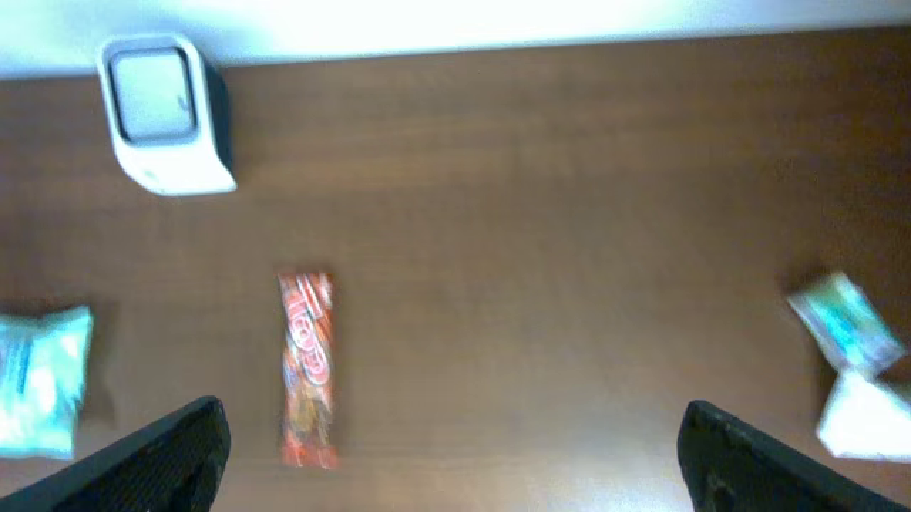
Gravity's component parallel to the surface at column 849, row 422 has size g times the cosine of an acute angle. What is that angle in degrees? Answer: 55 degrees
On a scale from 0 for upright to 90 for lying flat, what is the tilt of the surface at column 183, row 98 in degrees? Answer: 72 degrees
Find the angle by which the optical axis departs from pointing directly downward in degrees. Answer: 11 degrees
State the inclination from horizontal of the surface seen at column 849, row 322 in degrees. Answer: 25 degrees
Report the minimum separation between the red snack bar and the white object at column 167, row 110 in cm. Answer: 9.8 centimetres
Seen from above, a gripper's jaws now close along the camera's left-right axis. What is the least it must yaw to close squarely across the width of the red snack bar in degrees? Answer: 9 degrees
